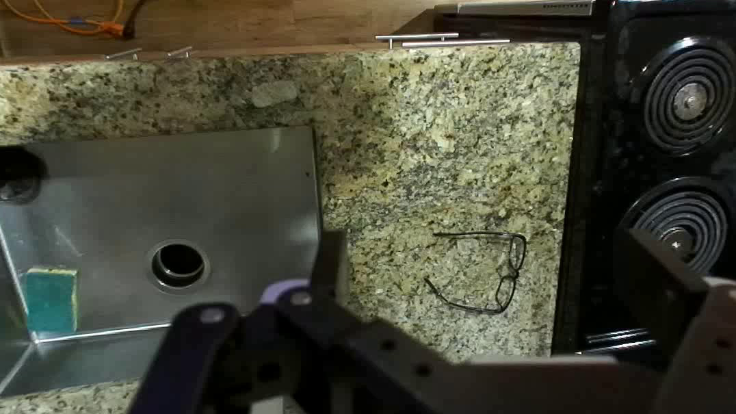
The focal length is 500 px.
3D dist the spot at column 42, row 128 to the steel sink at column 245, row 181 = 0.297 m
3D dist the spot at column 377, row 388 to the spot at column 62, row 151 = 0.880 m
3D dist the spot at column 540, row 122 to the spot at column 507, row 237 = 0.188 m
